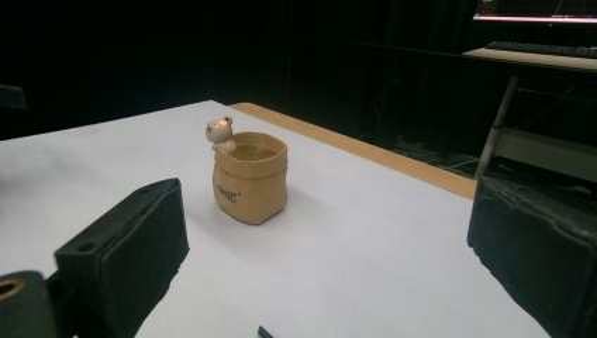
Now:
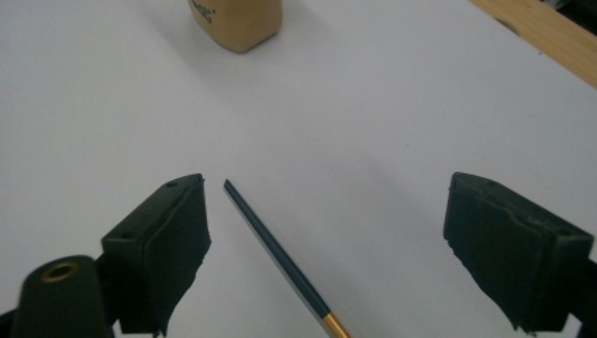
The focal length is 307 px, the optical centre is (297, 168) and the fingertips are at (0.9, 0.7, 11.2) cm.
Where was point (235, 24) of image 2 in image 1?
[255, 202]
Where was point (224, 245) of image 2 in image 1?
out of view
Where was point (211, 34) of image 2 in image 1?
[232, 213]
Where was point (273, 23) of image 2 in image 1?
[281, 201]
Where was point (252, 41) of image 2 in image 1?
[266, 215]
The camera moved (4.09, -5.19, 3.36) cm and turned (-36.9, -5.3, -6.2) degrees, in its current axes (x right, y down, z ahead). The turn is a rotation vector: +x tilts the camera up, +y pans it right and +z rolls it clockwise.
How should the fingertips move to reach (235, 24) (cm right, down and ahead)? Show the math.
In image 1: (255, 202)
Lens distortion: small
Corrected for the turn = (255, 202) rotated by (36.9, 5.3, 6.2) degrees = (289, -17)
Disparity in x = 289 - 235 = 54 px
Pixels from centre = 289 - 297 = -8 px
Depth = (focal length × move right - pixels from centre × move ahead) / disparity = (307 × 4.09 - (-8) × 3.36) / 54 = (1255.63 - (-26.88)) / 54 = 1282.51 / 54 = 23.8 cm
Right of the camera = (x - centre x) × depth / focal length = (235 - 297) × 23.8 / 307 = -4.8 cm
Down from the camera = (y - centre y) × depth / focal length = (24 - 168) × 23.8 / 307 = -11.2 cm
Offset = (right, down, depth) - fingertips = (-4.8, -11.2, 23.8) - (0.9, 0.7, 11.2) = (-5.7, -11.9, 12.6) cm
Would closing now pinch that exact spot? no
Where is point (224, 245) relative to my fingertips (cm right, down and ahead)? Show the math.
In image 1: out of view, so can't triangulate
Depth by eye ≈ 19.9 cm
Right of the camera = (x - centre x) × depth / focal length = (224 - 297) × 19.9 / 307 = -4.7 cm
Down from the camera = (y - centre y) × depth / focal length = (245 - 168) × 19.9 / 307 = 5.0 cm
Offset = (right, down, depth) - fingertips = (-4.7, 5.0, 19.9) - (0.9, 0.7, 11.2) = (-5.6, 4.3, 8.7) cm
Would closing now pinch that exact spot? no
